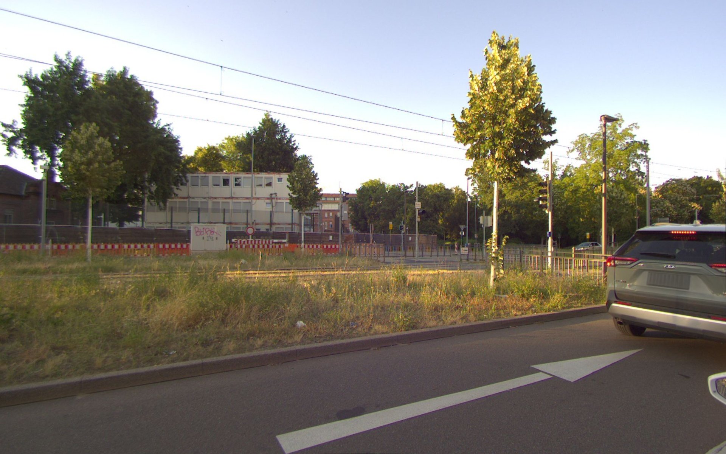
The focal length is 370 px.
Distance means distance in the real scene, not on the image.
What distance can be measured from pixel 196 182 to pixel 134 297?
128ft

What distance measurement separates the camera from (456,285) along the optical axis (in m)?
8.53

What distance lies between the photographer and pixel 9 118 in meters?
33.4

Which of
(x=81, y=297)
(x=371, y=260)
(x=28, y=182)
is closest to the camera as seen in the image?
(x=81, y=297)

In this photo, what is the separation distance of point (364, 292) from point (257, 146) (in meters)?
47.7

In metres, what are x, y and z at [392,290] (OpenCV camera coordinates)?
(0.57, 1.27, 8.06)

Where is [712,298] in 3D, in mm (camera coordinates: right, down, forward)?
(3938, 747, 4228)

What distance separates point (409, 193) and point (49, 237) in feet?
187

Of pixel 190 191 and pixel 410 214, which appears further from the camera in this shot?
pixel 410 214

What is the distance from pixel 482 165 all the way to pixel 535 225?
6109 centimetres

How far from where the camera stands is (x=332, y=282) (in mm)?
7929

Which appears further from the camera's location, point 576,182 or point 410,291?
point 576,182

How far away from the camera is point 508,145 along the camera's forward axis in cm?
913

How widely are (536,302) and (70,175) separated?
1858 centimetres

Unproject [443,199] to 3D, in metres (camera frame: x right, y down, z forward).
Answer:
(10.88, -4.05, 52.32)

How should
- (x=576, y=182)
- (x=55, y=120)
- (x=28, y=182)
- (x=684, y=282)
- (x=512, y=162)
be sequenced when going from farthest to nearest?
(x=576, y=182) > (x=28, y=182) > (x=55, y=120) > (x=512, y=162) > (x=684, y=282)

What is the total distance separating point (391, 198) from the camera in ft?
228

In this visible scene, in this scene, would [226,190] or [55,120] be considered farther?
[226,190]

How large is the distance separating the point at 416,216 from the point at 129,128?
34.4 metres

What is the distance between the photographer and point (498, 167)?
8905mm

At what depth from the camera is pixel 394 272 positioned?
9.65 meters

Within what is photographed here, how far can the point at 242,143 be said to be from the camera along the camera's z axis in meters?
51.5

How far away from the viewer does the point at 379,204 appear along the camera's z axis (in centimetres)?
6714
